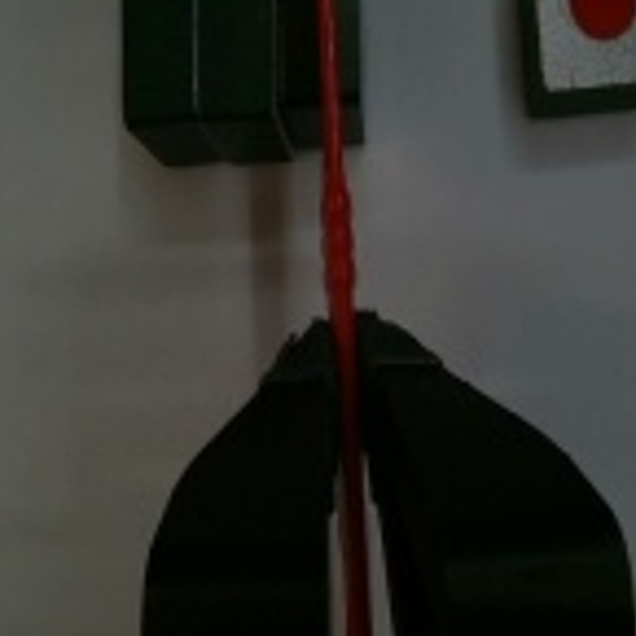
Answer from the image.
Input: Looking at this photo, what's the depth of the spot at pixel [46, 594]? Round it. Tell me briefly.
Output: Roughly 21 centimetres from the viewpoint.
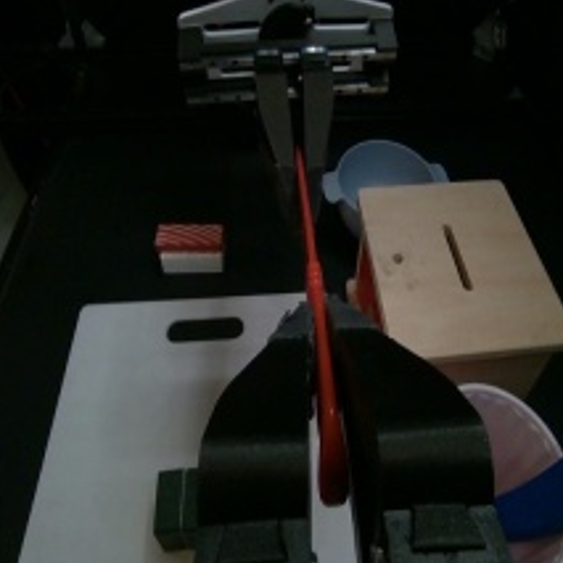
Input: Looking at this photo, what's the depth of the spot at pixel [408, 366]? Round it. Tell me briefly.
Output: Roughly 9 centimetres from the viewpoint.
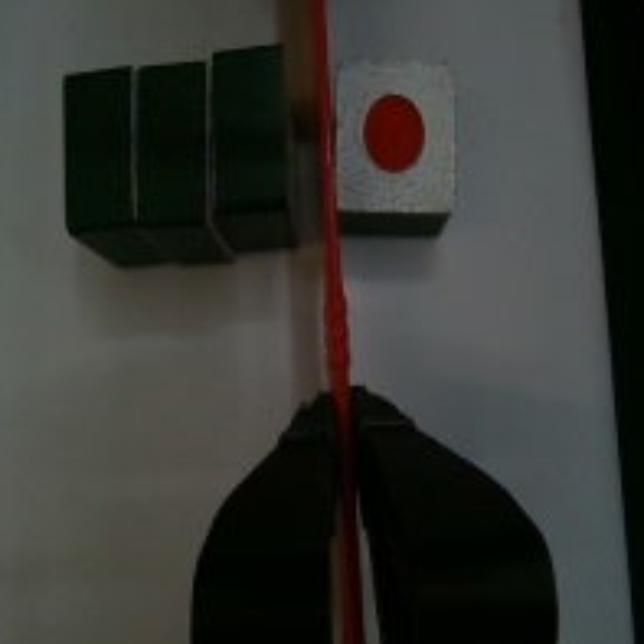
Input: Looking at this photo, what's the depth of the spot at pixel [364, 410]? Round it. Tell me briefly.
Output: Roughly 12 centimetres from the viewpoint.
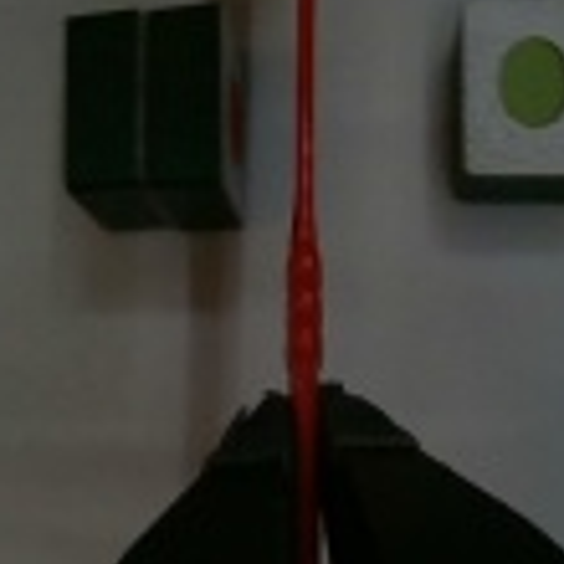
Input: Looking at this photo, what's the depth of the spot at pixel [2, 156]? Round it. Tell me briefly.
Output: Roughly 25 centimetres from the viewpoint.
